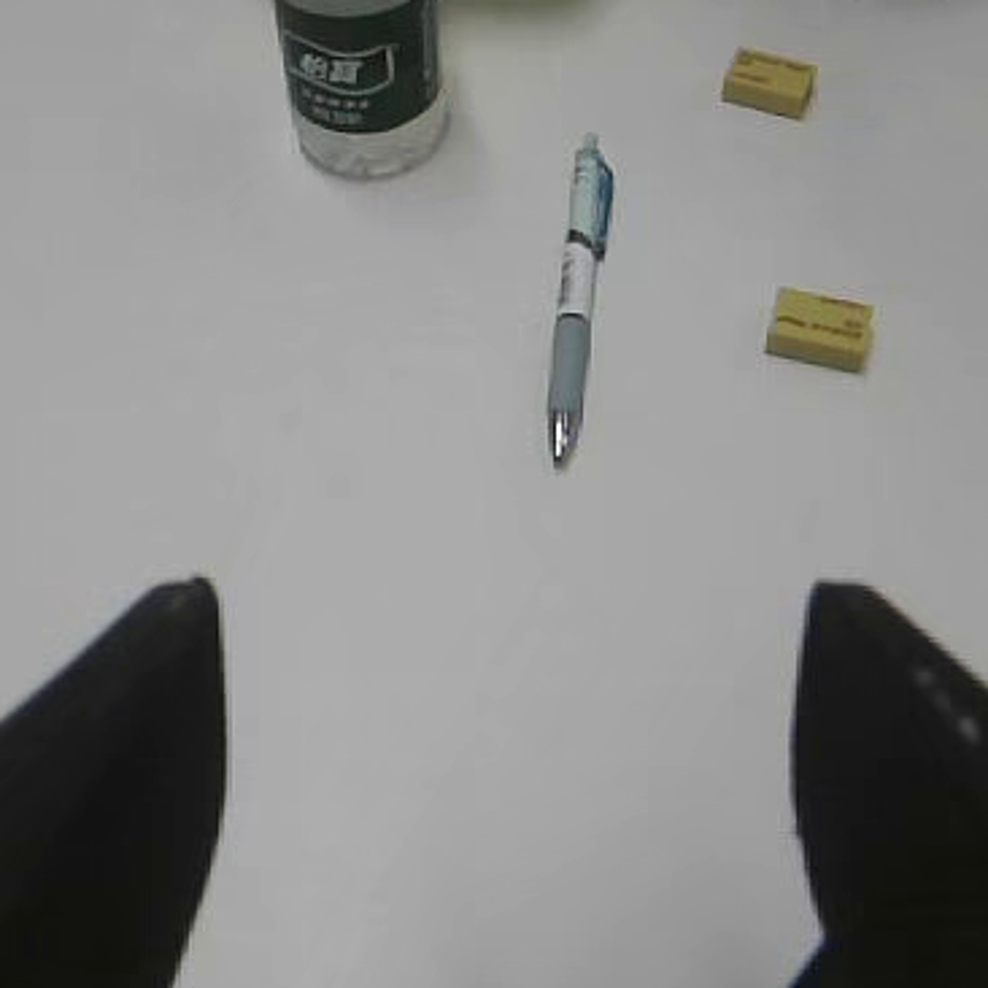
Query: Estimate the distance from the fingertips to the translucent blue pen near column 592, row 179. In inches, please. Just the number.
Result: 15.0
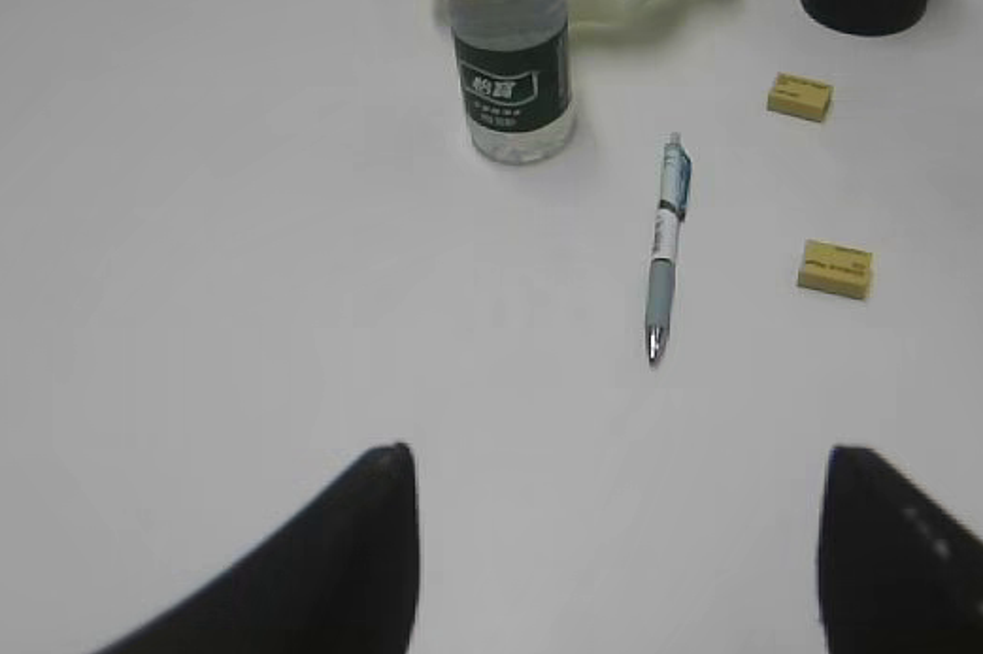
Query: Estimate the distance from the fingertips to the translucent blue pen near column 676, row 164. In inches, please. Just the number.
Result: 15.0
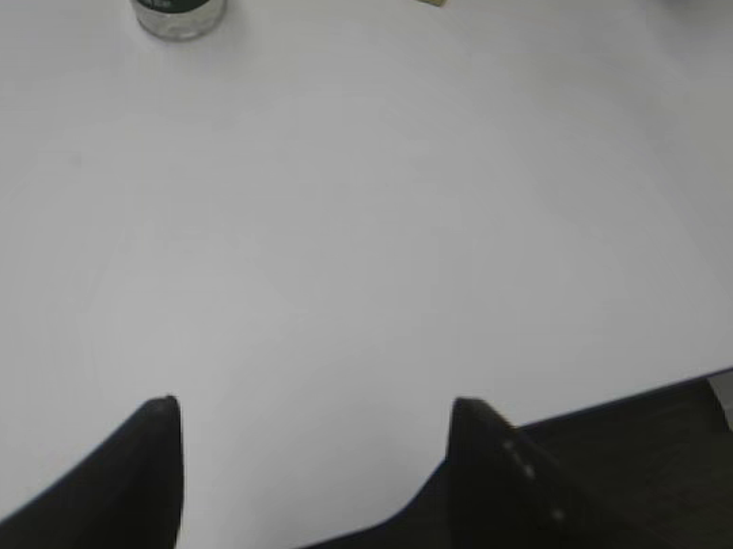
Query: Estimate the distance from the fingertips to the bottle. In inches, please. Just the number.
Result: 13.7
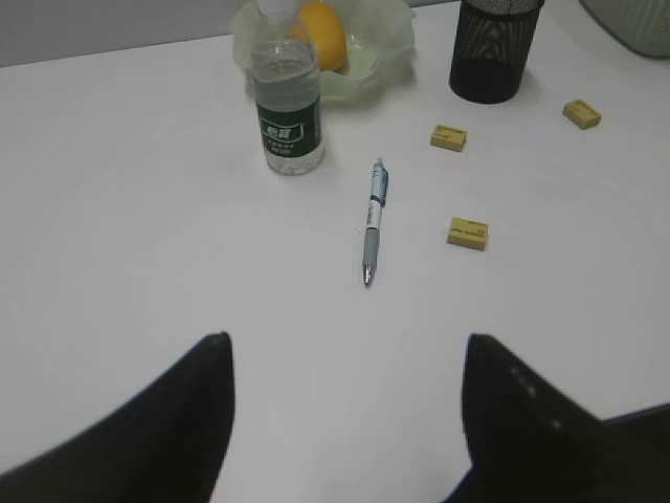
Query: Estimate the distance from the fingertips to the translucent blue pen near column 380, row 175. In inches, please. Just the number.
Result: 15.1
